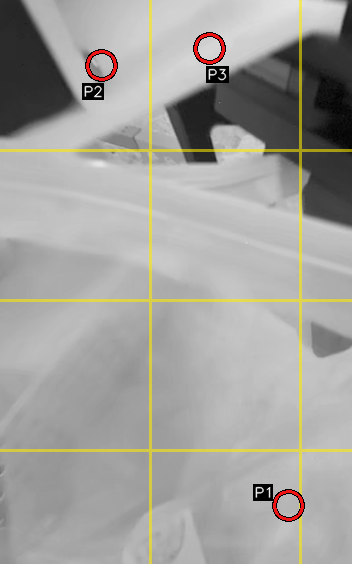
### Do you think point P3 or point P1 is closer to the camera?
point P3

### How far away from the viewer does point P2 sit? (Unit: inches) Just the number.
3.7

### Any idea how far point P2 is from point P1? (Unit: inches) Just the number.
10.0

